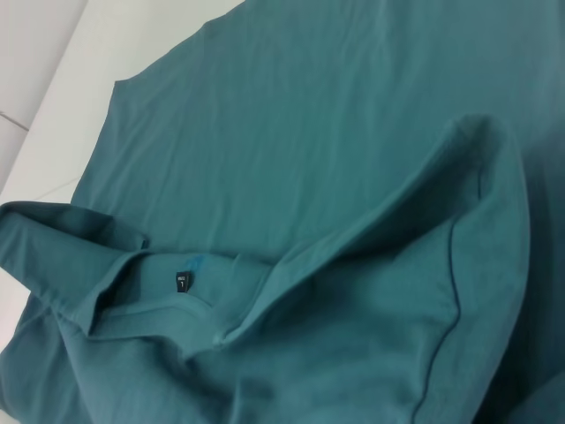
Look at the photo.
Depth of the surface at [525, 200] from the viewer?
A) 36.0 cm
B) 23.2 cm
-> B
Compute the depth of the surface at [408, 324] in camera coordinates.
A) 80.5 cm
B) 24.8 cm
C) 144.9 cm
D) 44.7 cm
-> B
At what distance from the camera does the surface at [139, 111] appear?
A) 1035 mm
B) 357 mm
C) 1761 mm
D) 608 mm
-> D
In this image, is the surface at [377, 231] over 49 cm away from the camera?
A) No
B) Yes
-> A
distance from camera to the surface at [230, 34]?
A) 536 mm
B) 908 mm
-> A
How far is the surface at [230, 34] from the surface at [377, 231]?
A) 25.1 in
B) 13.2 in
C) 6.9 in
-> B
